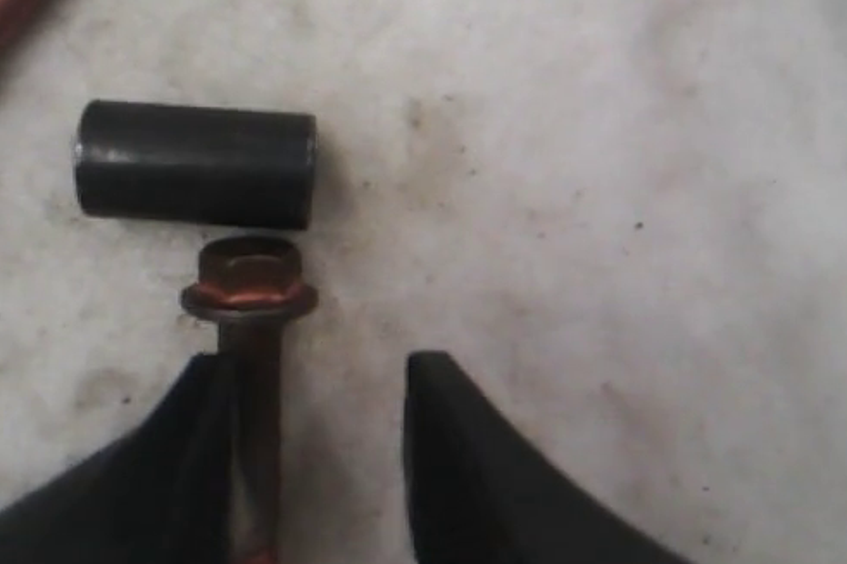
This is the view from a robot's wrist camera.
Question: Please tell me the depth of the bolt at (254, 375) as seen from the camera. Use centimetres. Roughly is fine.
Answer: 12 centimetres

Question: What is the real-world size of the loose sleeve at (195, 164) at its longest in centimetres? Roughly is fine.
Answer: 3 centimetres

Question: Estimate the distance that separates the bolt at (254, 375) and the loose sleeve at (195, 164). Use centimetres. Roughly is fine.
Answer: 3 centimetres

